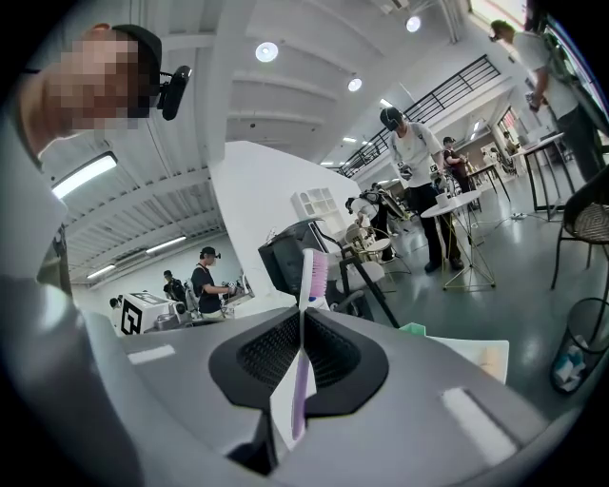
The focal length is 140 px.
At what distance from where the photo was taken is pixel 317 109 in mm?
4594

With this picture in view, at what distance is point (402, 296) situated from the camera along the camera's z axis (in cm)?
113.4

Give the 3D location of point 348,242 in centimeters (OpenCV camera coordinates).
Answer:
(56.4, 3.8, 182.0)

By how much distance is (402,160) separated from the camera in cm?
116.2

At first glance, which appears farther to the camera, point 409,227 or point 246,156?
point 409,227

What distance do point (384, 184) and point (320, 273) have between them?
7588mm

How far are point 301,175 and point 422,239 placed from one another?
2889 mm

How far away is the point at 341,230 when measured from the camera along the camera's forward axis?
3.127 metres

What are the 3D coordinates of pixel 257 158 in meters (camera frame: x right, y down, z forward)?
(-1.064, -1.802, 2.884)

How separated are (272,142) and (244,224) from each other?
5337 mm

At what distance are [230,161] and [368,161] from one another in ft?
17.950

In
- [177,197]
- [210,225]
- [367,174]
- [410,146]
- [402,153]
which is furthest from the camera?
[367,174]

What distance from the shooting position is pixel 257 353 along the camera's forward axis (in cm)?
6.3

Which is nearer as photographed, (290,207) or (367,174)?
(290,207)

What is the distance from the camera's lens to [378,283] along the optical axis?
157.8cm

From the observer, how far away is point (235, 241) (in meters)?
1.582

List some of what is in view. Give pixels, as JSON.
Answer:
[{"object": "lilac plastic toothbrush", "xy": [300, 381]}]

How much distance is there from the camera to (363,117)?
481.6 cm
